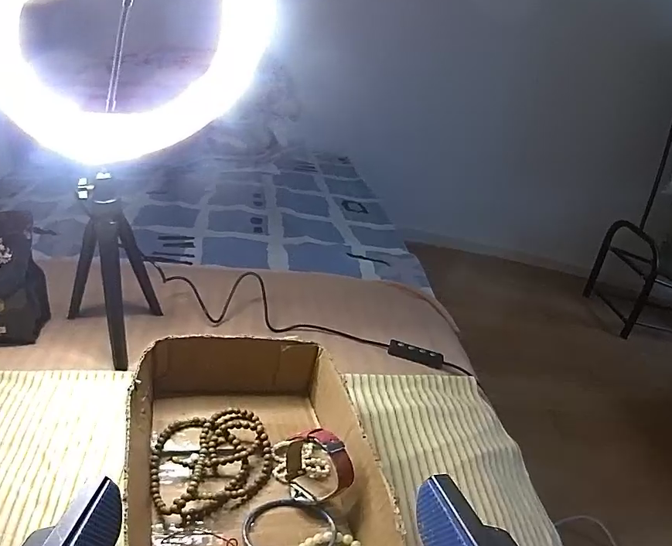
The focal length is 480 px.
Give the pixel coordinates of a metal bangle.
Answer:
(289,532)

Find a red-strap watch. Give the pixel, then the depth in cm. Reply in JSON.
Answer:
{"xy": [334, 453], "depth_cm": 32.9}

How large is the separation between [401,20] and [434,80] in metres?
0.25

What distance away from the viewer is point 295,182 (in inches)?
49.46

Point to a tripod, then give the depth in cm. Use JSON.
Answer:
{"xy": [114, 275], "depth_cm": 45.2}

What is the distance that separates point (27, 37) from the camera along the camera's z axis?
324mm

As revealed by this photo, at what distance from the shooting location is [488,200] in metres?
1.89

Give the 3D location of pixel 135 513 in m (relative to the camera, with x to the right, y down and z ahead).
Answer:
(-0.127, 0.153, 0.258)

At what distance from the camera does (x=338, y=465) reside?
324 mm

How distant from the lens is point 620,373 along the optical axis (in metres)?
1.33

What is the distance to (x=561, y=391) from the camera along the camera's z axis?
3.870ft

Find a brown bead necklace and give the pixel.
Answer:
[214, 461]

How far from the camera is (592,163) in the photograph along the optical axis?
1.83 metres

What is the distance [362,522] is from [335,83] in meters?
1.58

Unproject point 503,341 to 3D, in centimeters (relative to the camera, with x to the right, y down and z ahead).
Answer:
(50.6, 18.8, 135.6)

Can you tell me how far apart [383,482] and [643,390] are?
54.13 inches

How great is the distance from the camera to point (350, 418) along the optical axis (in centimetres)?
37.5

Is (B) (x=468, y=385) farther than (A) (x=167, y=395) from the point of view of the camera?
Yes

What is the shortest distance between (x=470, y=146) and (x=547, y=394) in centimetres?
102.4

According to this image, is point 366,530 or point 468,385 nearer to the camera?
point 366,530

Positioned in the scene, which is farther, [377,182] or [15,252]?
[377,182]
